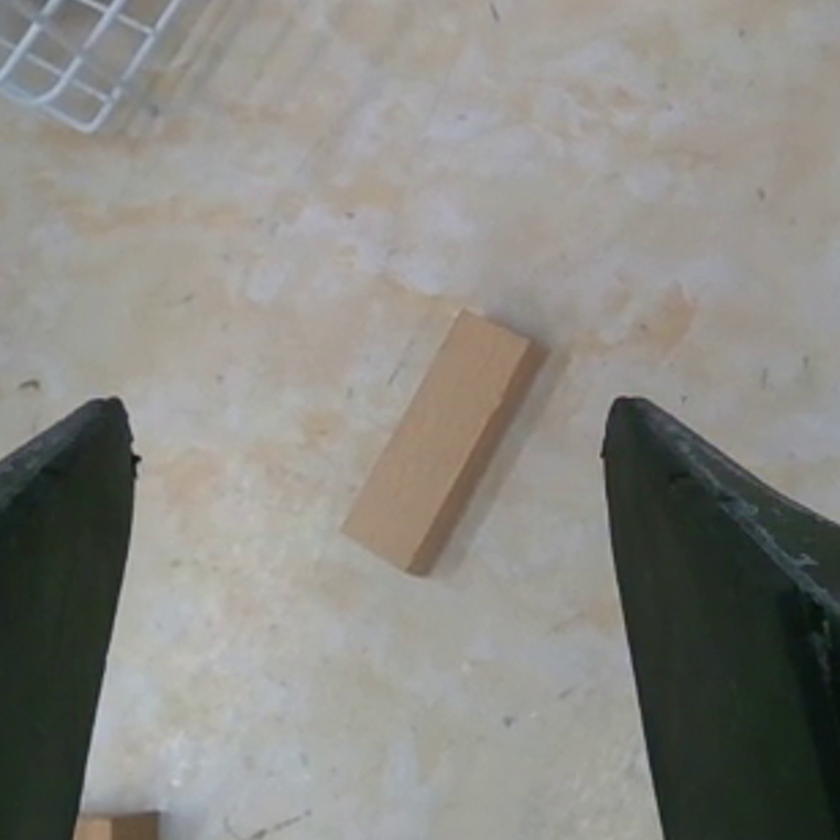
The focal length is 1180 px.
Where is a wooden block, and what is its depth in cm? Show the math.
Location: (410, 503)
Opposite edges: (382, 555), (503, 329)
Size in pixels = sqrt((503 - 382)^2 + (555 - 329)^2) = 256 px
Real size ≈ 7.3 cm
Distance from the camera = focal length * real size / size in pixels = 1180 * 7.3 / 256 = 33.6 cm
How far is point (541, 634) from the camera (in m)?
0.326
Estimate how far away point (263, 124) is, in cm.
42.2
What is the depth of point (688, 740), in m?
0.110
